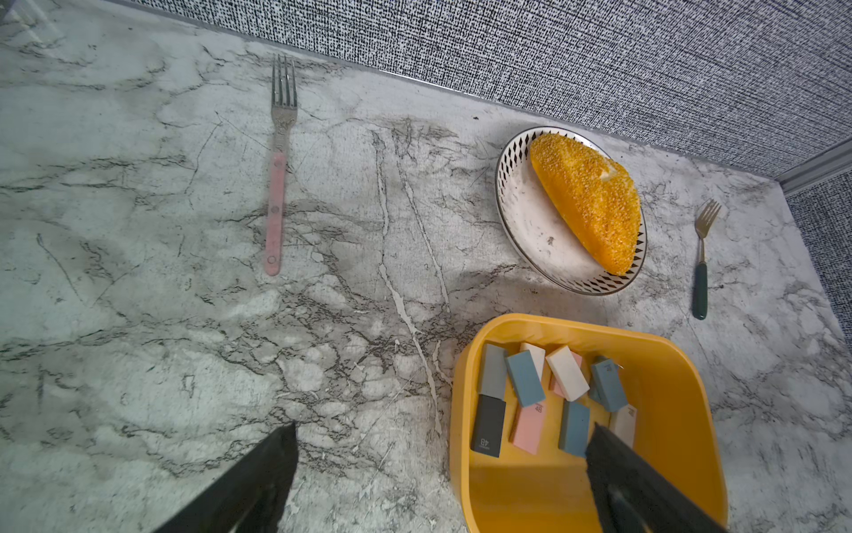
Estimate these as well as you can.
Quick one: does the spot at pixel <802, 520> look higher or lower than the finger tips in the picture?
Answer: In the picture, the spot at pixel <802, 520> appears lower than the finger tips.
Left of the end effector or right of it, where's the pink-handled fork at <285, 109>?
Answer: To center on the pink-handled fork, the arm must translate left.
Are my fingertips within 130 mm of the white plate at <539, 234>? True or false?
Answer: False
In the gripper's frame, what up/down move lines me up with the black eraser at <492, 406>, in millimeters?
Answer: In the gripper's frame, the vertical correction needed to align with the black eraser at <492, 406> is 130 mm down.
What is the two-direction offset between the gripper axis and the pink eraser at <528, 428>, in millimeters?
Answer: The alignment correction needed for the pink eraser at <528, 428> in the gripper's frame is 84 mm right and 153 mm down.
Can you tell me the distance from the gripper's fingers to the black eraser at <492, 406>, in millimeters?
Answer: Measured at the fingertips, my distance to the black eraser at <492, 406> is 185 mm.
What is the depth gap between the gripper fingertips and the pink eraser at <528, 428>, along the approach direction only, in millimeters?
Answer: The approach depth from the fingertips to the pink eraser at <528, 428> is about 119 mm.
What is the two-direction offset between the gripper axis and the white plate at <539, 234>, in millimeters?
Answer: The sideways and vertical offset from the gripper's axis to the white plate at <539, 234> is 121 mm right and 32 mm down.
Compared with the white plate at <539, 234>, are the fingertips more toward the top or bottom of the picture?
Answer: The fingertips are closer to the bottom edge than the white plate at <539, 234>.
